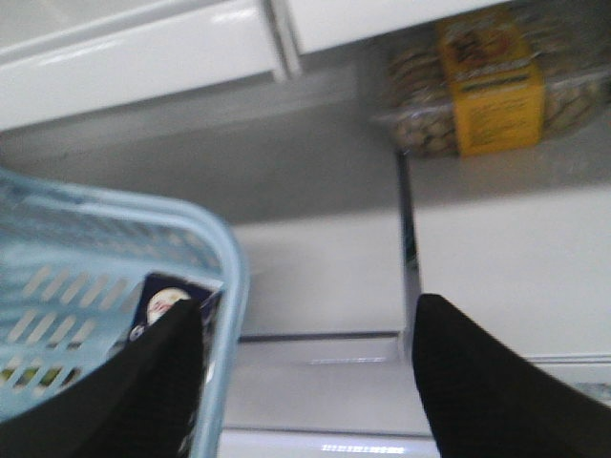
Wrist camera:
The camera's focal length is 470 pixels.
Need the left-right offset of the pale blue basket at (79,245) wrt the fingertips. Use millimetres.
187mm left to line up with the pale blue basket at (79,245).
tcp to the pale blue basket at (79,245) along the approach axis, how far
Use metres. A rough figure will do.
Around 0.26m to go.
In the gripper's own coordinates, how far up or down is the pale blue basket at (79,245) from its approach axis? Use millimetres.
The up/down move of the end effector in its own frame that lines it up with the pale blue basket at (79,245) is 95mm down.
